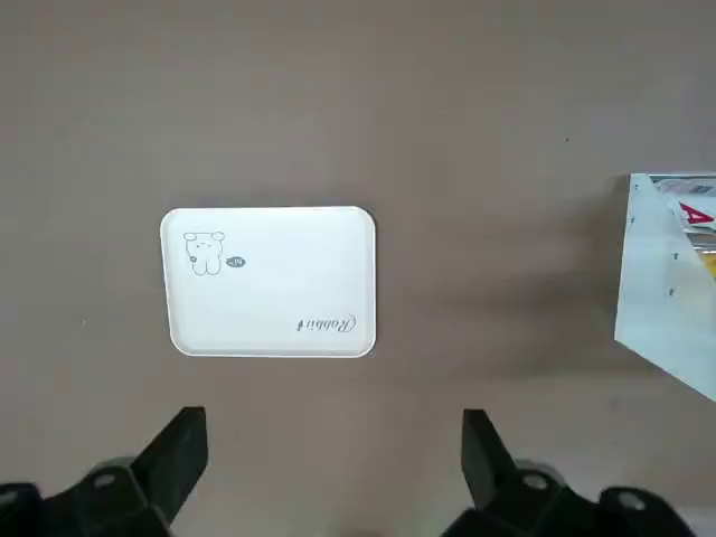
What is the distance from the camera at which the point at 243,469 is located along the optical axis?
0.697 meters

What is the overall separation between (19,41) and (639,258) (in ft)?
2.887

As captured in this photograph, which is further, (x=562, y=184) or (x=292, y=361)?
(x=292, y=361)

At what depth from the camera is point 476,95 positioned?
1.871ft

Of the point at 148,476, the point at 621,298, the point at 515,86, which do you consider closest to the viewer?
the point at 148,476

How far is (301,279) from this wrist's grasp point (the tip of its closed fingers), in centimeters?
48.0

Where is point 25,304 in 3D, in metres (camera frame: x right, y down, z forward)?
(-0.513, 0.046, 0.659)

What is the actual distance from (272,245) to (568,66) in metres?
0.461

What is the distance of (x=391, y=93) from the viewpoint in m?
0.575

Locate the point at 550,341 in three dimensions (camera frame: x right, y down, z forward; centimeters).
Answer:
(27.9, 9.8, 63.1)

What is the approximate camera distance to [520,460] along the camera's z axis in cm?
67.0

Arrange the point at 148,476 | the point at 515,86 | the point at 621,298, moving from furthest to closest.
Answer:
the point at 621,298 → the point at 515,86 → the point at 148,476

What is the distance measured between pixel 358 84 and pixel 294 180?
0.154m

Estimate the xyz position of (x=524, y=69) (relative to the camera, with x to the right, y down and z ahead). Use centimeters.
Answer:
(21.4, -26.7, 56.1)

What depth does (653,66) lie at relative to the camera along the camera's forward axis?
0.553 meters

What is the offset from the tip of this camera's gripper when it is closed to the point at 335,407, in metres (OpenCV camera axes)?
(-0.030, 0.154, 0.511)

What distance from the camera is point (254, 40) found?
0.570m

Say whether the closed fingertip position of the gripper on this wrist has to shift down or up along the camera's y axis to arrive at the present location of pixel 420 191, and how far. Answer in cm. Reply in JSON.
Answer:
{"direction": "up", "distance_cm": 16.5}

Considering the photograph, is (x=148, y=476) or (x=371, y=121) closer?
(x=148, y=476)

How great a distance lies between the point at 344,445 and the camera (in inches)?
26.75

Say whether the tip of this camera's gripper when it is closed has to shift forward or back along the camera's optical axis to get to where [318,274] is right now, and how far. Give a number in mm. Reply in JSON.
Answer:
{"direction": "forward", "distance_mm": 469}

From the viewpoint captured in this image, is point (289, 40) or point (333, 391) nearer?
point (289, 40)

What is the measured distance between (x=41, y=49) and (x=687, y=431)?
1.074 m

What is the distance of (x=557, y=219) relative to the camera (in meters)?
0.597

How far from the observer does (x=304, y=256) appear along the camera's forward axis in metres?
0.622

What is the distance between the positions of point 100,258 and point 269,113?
0.331 m

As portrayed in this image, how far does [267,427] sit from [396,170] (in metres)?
0.438
